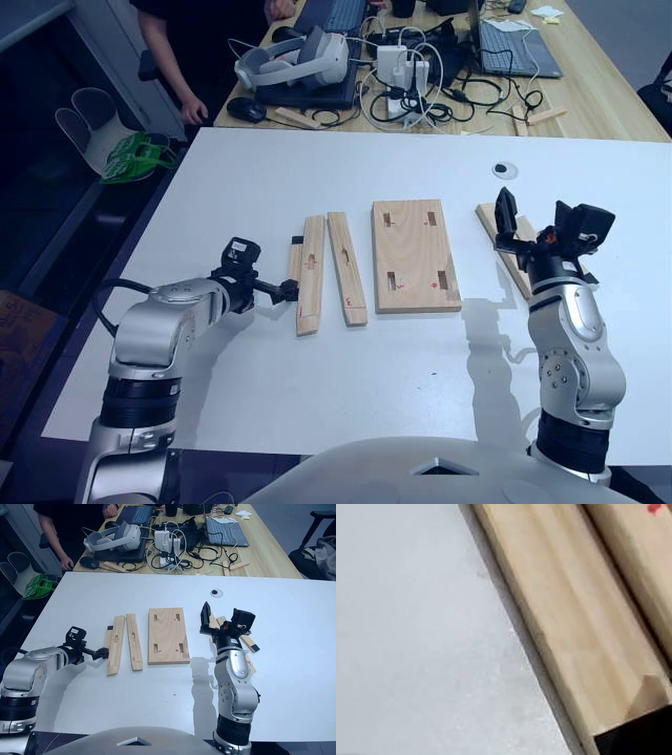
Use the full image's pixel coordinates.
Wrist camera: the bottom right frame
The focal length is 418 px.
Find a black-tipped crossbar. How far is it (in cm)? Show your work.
Pixel: (565, 594)
Endpoints: (515, 603), (608, 558)
Size in pixels = √((608 − 515)² + (603 − 558)²) = 103 px
True size ≈ 2.7 cm
Distance from the camera = focal length × true size / size in pixels = 418 × 2.7 / 103 = 11.0 cm
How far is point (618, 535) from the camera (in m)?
0.107
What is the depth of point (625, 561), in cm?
10.7
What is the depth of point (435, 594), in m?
0.118
